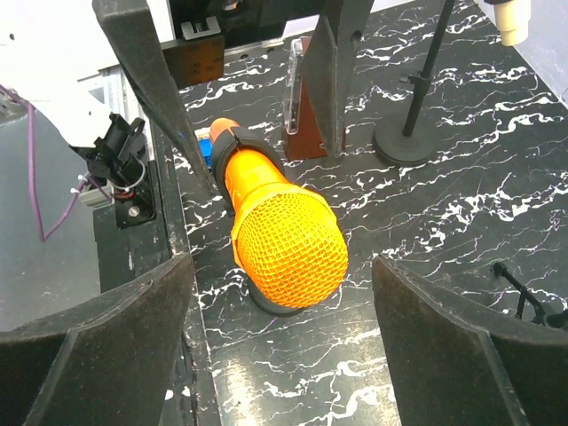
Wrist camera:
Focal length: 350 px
left/right shift for the orange microphone seen at x=288, y=243	right 3 mm
the orange microphone seen at x=288, y=243 camera depth	134 mm
